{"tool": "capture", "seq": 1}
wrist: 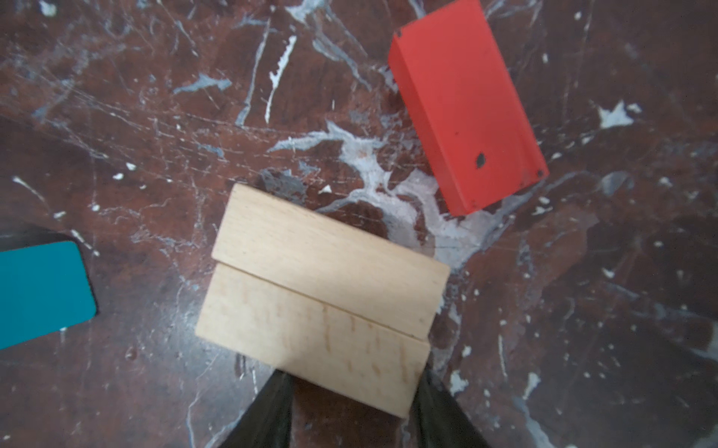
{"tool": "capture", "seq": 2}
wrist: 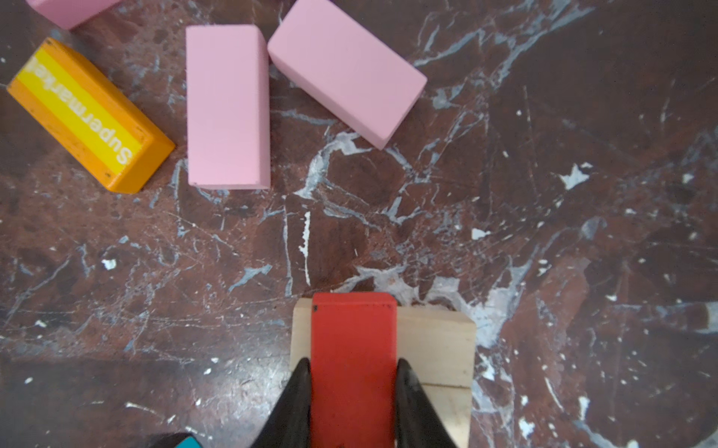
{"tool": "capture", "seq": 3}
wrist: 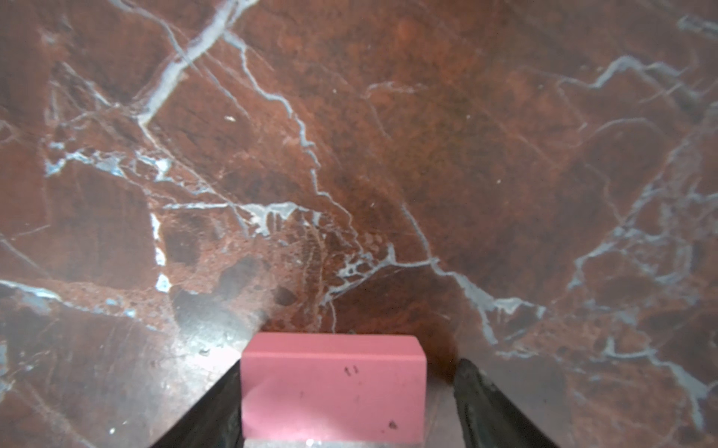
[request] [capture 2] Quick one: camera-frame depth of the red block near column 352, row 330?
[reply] roughly 85 millimetres
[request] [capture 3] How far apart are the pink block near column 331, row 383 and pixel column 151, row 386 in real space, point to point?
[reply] roughly 75 millimetres
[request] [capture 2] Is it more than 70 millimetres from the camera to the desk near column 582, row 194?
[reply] yes
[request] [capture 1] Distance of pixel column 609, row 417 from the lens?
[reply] roughly 97 millimetres
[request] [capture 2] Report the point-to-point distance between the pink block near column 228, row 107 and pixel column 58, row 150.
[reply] roughly 90 millimetres
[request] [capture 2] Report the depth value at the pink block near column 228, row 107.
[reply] roughly 102 millimetres
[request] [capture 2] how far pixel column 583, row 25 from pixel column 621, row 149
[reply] roughly 56 millimetres
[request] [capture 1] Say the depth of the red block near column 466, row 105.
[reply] roughly 81 millimetres
